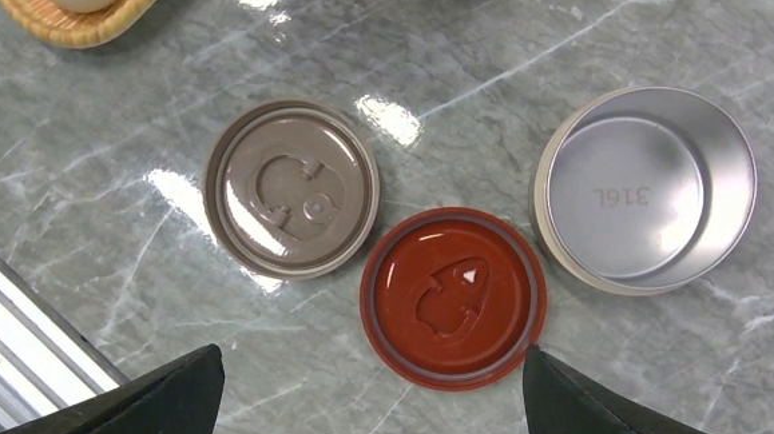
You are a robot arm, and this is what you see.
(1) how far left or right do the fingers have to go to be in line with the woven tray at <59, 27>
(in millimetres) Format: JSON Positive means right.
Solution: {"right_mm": -212}
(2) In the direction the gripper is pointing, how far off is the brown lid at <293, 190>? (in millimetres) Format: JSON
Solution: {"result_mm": 196}
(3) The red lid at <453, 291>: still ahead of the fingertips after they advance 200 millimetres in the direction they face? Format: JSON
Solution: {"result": false}
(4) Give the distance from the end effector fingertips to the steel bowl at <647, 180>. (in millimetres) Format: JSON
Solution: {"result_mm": 257}
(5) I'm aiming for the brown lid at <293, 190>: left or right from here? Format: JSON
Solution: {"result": "left"}
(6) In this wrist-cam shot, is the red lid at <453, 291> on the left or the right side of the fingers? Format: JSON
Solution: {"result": "right"}
